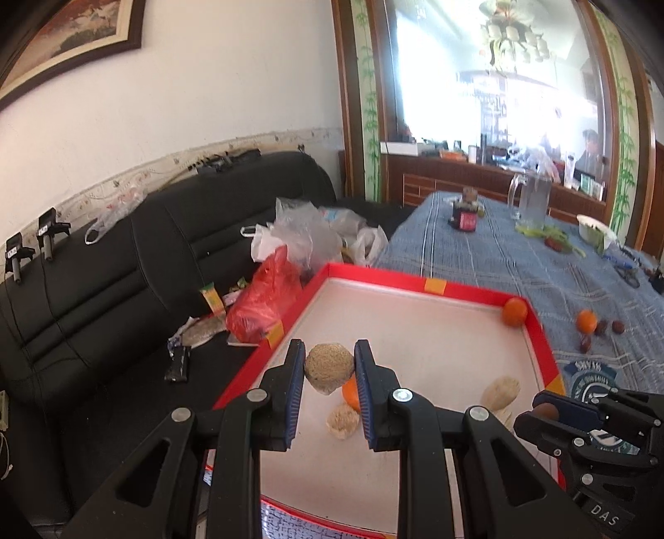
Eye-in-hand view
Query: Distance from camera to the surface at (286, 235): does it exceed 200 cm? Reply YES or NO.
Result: NO
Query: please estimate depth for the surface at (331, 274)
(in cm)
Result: 32 cm
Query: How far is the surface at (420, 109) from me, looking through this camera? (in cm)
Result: 119 cm
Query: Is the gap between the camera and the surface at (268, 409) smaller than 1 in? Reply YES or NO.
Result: NO
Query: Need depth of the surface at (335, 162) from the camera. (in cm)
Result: 163 cm
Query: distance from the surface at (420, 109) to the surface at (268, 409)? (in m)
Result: 1.63 m
